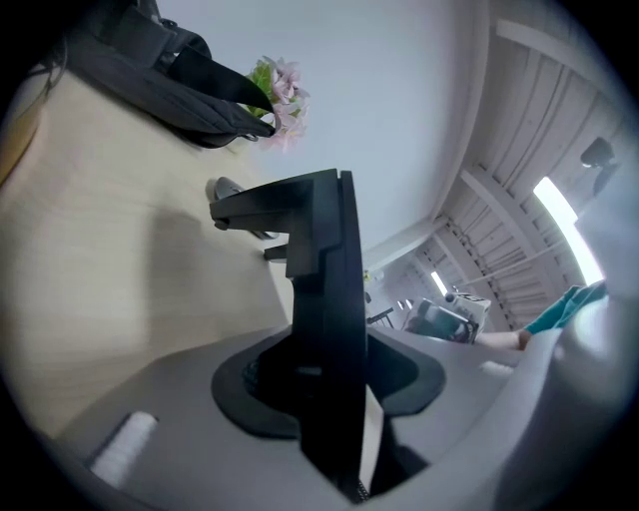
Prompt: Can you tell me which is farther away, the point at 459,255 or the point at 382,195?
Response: The point at 459,255

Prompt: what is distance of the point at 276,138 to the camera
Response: About 0.21 meters

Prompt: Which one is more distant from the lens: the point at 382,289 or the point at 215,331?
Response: The point at 382,289

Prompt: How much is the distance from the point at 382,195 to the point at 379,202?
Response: About 0.10 meters

